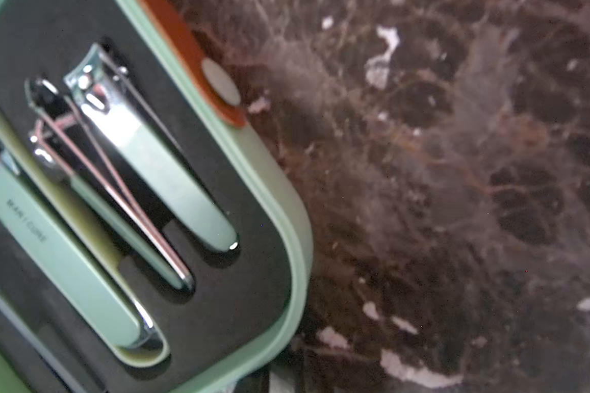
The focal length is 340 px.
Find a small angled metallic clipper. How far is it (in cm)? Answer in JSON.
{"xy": [112, 105], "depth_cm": 8.2}
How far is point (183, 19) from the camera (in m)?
0.087
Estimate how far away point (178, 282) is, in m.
0.092
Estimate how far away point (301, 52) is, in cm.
8.3
